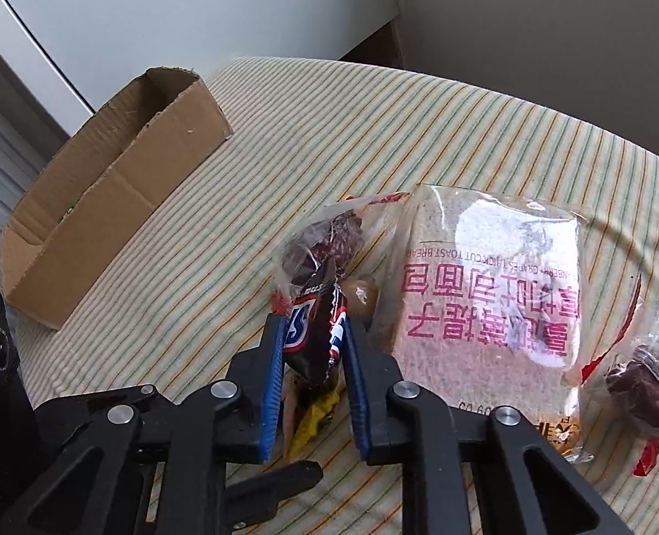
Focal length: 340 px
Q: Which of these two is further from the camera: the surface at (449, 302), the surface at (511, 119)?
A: It would be the surface at (511, 119).
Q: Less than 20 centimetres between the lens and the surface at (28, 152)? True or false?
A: false
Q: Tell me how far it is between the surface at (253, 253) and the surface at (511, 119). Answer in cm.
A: That's roughly 19.4 centimetres.
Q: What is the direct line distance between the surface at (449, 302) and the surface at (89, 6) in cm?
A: Straight line: 43.7 centimetres.
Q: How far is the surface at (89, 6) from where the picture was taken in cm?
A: Its depth is about 21.5 centimetres.
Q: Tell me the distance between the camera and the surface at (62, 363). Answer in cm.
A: The depth is 20.5 centimetres.
